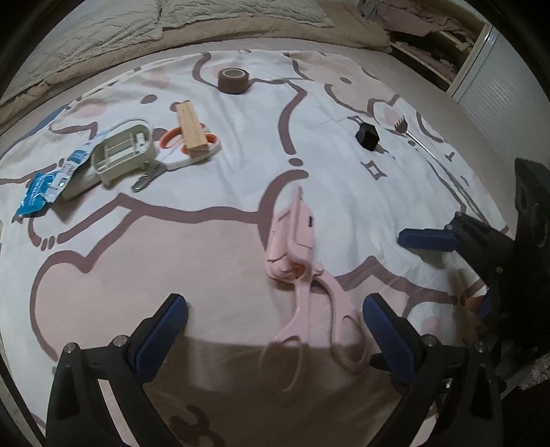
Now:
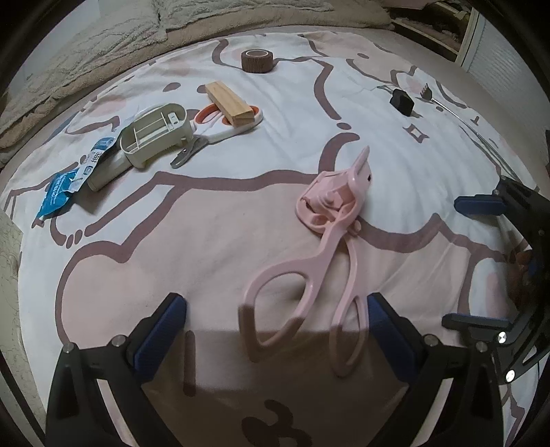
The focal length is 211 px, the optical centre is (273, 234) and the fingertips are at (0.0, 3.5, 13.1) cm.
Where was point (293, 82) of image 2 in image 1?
[263, 107]
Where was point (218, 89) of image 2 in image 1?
[186, 113]
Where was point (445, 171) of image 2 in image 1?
[398, 209]
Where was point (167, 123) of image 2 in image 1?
[135, 143]
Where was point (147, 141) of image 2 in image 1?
[115, 163]
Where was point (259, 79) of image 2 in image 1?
[229, 101]
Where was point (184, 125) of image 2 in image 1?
[147, 151]
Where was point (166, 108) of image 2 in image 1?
[135, 128]
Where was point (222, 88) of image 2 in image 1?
[189, 112]
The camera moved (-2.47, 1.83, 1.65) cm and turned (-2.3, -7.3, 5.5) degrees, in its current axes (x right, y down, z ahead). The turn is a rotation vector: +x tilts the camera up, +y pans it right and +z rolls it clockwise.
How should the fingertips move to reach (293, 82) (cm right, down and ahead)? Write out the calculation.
In image 1: (263, 107)
Lens distortion: too large to triangulate
Depth ~ 19.8 cm
Right of the camera ~ 2.4 cm
Down from the camera ~ -17.8 cm
From the fingertips = (right, down, depth) - fingertips = (2.4, -17.8, 19.8) - (0.0, 3.5, 13.1) = (2.4, -21.3, 6.7) cm
Would the fingertips close on that exact spot? no
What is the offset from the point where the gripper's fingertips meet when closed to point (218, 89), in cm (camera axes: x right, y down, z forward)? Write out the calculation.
In image 1: (186, 113)
Lens distortion: too large to triangulate
Depth ~ 16.6 cm
Right of the camera ~ -5.4 cm
Down from the camera ~ -14.2 cm
From the fingertips = (right, down, depth) - fingertips = (-5.4, -14.2, 16.6) - (0.0, 3.5, 13.1) = (-5.4, -17.7, 3.5) cm
Would the fingertips close on that exact spot? no
